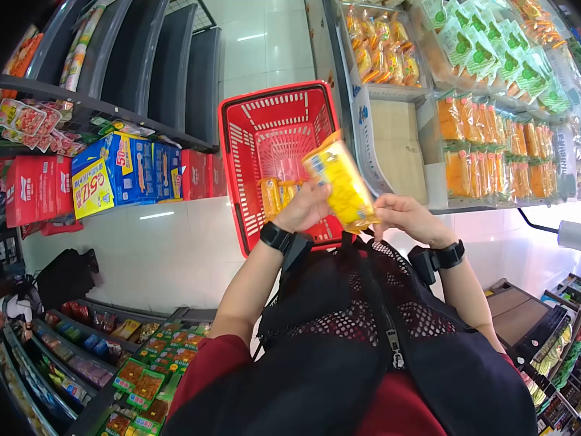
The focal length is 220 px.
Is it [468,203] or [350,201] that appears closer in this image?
[350,201]

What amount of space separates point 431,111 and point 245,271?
57.0cm

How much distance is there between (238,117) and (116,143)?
42.7cm

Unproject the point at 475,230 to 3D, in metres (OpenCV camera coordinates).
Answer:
(1.524, 0.090, 1.379)

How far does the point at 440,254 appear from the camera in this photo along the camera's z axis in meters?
0.30

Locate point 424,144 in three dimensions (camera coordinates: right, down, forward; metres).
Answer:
(0.365, -0.210, 0.513)

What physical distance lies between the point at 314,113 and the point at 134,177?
656 mm

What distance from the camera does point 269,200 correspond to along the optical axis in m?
0.77

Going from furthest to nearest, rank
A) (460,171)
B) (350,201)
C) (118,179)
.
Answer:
(118,179) > (460,171) > (350,201)

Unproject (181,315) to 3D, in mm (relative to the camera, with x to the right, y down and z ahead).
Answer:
(-846, 723, 1438)

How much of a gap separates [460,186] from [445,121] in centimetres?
16.2

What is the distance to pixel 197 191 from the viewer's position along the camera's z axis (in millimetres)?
1021

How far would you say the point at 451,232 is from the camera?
280 mm

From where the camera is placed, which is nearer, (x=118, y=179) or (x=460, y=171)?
(x=460, y=171)

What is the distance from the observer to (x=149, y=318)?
1437 millimetres

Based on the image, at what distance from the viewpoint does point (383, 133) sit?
1.745 ft

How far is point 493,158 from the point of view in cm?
37.6

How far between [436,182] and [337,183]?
0.35 m

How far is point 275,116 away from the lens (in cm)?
70.0

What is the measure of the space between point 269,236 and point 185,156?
30.83 inches

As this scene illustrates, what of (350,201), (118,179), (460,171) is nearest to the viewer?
(350,201)

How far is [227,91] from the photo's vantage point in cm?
142.0

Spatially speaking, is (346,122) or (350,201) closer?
(350,201)
